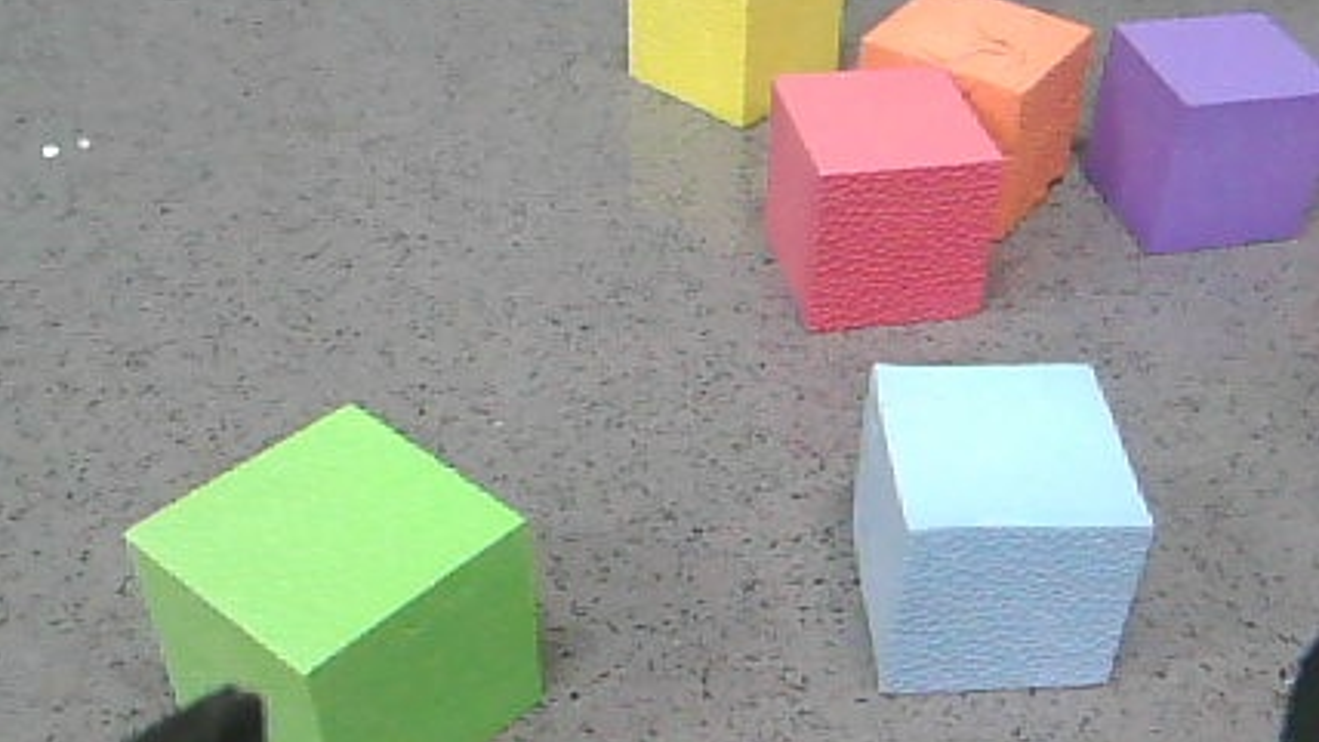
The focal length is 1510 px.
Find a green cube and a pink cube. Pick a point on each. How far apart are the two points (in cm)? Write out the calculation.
Green cube: pixel (340, 577), depth ≈ 31.7 cm
Pink cube: pixel (886, 170), depth ≈ 45.6 cm
Gap across the image ≈ 16.5 cm
Depth gap = 45.6 − 31.7 = 13.9 cm
Straight-line distance = √(gap across the image² + depth gap²) = √(16.5² + 13.9²) = 21.6 cm
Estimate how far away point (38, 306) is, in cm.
47.3
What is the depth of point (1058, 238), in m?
0.54
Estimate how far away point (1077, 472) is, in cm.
36.3
